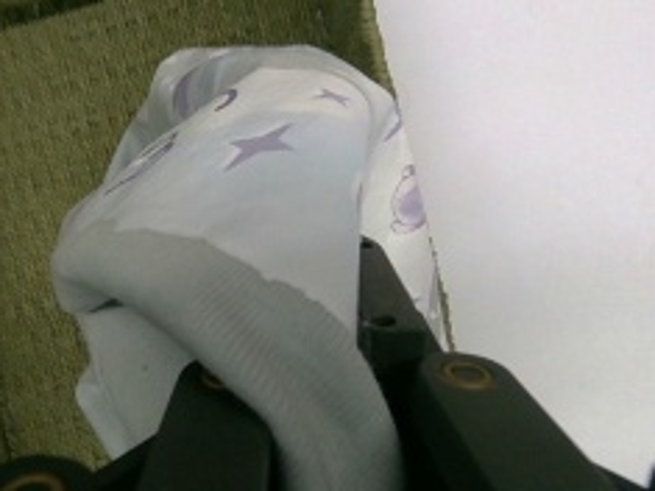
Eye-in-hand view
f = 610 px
[INFO] depth gap the basket near 1,191 vs the surface at 260,341: 27 cm
[INFO] depth gap the surface at 129,65 vs the cloth near 268,246: 26 cm
[INFO] depth gap the surface at 57,154 vs the surface at 255,207: 25 cm
[INFO] the surface at 528,129 depth: 38 cm
[INFO] camera depth of the surface at 636,444: 38 cm
[INFO] the surface at 204,1 depth from viewpoint: 36 cm
[INFO] point-to-point distance the cloth near 268,246–the basket near 1,191: 32 cm
